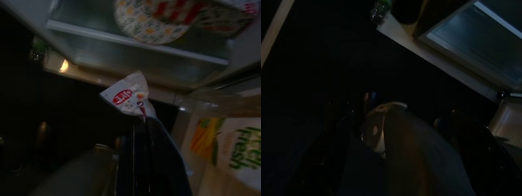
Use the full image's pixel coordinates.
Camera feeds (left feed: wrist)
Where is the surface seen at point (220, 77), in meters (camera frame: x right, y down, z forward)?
(0.190, -0.041, 0.346)

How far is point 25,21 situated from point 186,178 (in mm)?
357

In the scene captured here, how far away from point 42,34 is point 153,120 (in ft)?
1.142

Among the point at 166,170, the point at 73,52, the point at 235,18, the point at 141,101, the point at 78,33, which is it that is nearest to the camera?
the point at 166,170

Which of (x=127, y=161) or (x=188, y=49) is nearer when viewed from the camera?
(x=127, y=161)

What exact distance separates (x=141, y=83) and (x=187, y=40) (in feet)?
0.752

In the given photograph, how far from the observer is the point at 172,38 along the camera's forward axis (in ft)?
1.033

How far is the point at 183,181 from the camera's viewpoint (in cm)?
6.1

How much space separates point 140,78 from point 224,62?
9.69 inches

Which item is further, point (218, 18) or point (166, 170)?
point (218, 18)

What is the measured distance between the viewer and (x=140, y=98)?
0.433ft

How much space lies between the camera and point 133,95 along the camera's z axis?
134 millimetres

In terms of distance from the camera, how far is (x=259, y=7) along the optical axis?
248 mm

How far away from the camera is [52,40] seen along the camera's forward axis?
0.378 metres

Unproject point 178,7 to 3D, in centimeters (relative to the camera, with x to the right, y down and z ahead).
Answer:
(8.0, -15.0, 27.4)

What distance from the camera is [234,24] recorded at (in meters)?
0.276

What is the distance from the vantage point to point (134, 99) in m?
0.132
